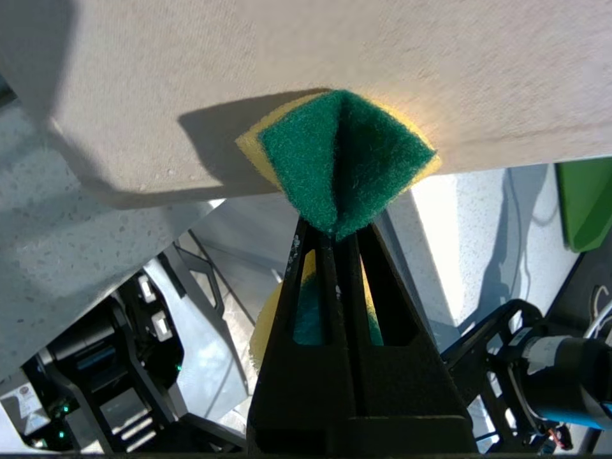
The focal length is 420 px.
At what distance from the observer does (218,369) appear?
3.103ft

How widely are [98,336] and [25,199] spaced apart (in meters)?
0.726

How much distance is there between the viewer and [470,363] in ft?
1.417

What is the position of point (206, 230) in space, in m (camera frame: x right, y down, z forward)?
(-0.228, 0.002, 0.928)

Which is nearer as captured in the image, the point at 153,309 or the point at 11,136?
the point at 11,136

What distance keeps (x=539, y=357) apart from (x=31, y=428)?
34.72 inches

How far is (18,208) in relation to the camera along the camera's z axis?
0.181m

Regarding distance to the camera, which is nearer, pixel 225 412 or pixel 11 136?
pixel 11 136

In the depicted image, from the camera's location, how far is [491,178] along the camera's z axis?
0.465m

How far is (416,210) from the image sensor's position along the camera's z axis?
38.7cm

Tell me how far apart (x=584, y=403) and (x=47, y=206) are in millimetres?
464

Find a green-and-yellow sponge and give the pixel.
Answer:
(342,160)

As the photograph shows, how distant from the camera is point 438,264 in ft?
1.383

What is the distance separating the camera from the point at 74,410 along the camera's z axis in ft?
2.789

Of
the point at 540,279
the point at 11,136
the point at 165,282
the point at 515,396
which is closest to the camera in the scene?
the point at 11,136

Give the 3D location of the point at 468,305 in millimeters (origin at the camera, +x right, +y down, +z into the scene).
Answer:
(185, 88, 473)

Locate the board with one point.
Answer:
(335, 63)

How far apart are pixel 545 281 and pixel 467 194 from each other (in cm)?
28.3

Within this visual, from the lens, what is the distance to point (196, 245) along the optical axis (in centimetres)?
101.1
